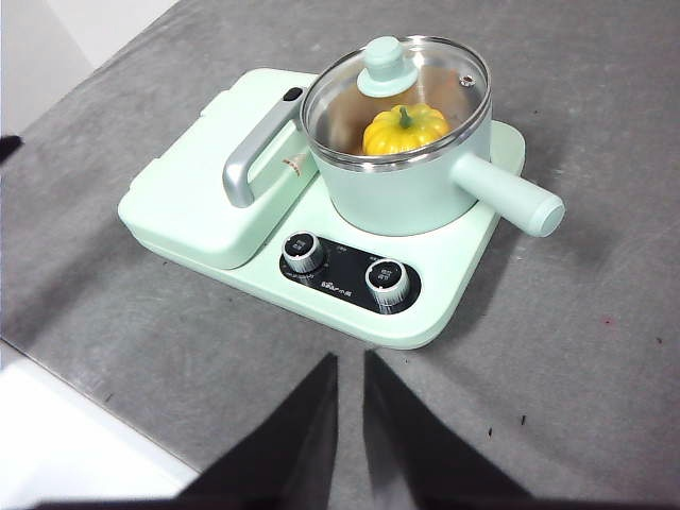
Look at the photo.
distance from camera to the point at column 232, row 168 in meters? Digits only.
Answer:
0.424
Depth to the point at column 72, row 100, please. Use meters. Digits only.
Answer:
0.847
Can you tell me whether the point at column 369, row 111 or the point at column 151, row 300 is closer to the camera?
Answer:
point at column 369, row 111
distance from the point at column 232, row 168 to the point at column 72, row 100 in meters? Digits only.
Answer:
0.603
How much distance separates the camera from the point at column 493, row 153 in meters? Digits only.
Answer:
0.455
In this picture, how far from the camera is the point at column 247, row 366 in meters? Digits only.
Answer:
0.443
